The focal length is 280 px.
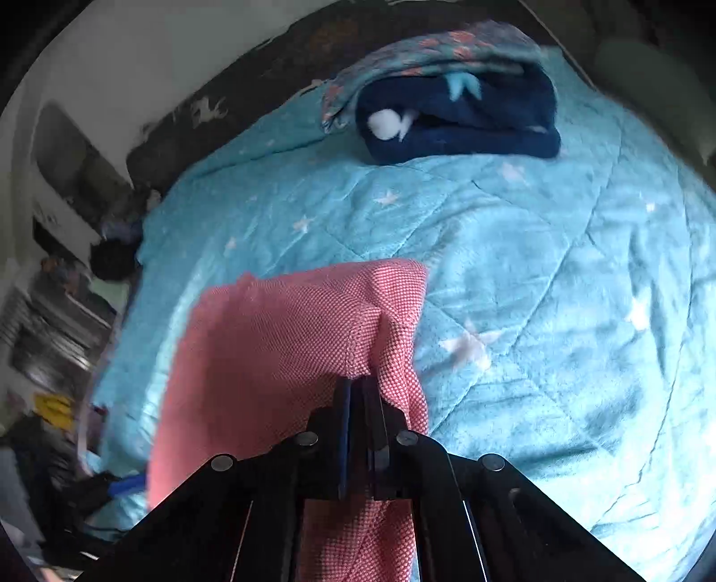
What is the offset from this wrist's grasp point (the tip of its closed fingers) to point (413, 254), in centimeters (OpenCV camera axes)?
(3.2, -7.3, 3.6)

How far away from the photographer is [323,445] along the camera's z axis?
0.07 meters

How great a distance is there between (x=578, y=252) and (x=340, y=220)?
17.6cm

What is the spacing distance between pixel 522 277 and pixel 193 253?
37.5 cm

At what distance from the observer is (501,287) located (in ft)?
0.43

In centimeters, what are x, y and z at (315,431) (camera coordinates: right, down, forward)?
(-1.4, 3.7, 8.0)

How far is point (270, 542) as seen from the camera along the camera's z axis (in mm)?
39

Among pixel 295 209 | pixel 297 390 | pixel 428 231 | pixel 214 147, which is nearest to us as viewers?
pixel 297 390

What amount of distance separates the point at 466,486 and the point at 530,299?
102 millimetres

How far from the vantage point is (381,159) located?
8.96 inches

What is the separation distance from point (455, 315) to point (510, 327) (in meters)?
0.03

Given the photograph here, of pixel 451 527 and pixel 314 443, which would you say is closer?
pixel 451 527

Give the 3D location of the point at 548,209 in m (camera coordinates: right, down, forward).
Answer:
(0.129, -0.072, 0.147)

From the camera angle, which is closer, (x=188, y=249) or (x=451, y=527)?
(x=451, y=527)

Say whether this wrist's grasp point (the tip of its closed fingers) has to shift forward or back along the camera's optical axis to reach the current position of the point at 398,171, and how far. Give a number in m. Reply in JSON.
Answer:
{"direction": "forward", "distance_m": 0.090}

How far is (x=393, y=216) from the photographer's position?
19.3 centimetres

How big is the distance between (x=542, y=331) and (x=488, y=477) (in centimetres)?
8.7

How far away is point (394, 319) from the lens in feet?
0.42

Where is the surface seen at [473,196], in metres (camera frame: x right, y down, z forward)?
(0.081, -0.084, 0.173)

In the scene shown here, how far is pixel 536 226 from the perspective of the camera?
0.465 feet

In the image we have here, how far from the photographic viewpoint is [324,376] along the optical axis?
0.12 metres

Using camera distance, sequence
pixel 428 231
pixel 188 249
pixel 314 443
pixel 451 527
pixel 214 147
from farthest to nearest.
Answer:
pixel 214 147, pixel 188 249, pixel 428 231, pixel 314 443, pixel 451 527

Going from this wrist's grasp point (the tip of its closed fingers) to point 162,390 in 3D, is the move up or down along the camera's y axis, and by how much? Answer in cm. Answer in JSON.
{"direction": "down", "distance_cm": 3.8}

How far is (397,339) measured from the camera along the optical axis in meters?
0.12

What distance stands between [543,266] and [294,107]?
2.100 feet

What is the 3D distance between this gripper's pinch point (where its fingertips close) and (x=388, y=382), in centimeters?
2.1

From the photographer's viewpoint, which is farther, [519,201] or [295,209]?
[295,209]
